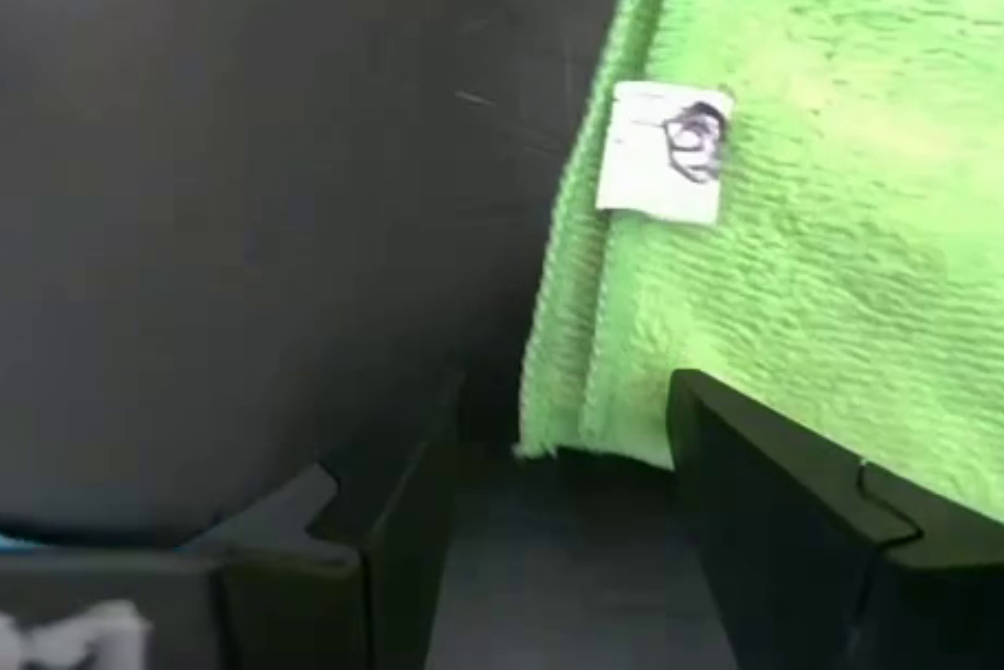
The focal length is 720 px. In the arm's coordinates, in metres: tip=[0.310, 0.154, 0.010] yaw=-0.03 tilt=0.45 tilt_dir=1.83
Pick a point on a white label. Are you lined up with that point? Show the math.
White label: pixel (666, 150)
Going straight down, the gripper lands at: (563, 390)
Error right in the image: about 0.018 m
Error up in the image: about 0.042 m
Image right, in the arm's axes = (cos(yaw), sin(yaw)) = (cos(-0.03), sin(-0.03)) = (1.000, -0.030)
Image up, in the arm's axes = (-sin(yaw), cos(yaw)) = (0.030, 1.000)
Move = error right * image right + error up * image up = 0.018 * (1.000, -0.030) + 0.042 * (0.030, 1.000) = (0.019, 0.041) m
Target = tip + move = (0.310, 0.154) + (0.019, 0.041) = (0.329, 0.195) m
Distance to move = sqrt(0.019^2 + 0.041^2) = 0.045 m
Lined up (within 0.02 m)? 0.045 >= 0.02, so no
